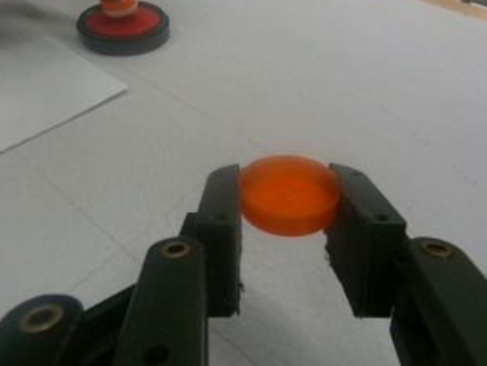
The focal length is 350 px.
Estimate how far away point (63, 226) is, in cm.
15.5
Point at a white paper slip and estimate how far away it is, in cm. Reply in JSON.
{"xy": [0, 98], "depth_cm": 21.2}
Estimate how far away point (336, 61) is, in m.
0.270
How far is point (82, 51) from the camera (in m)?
0.254
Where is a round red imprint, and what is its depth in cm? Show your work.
Location: (138, 23)
Edge pixels: (86, 24), (158, 19)
Span in pixels = √((158 - 86)² + (24 - 19)²) = 72 px
Physical span ≈ 5.3 cm
Distance = focal length × physical span / span in pixels = 350 × 5.3 / 72 = 25.8 cm
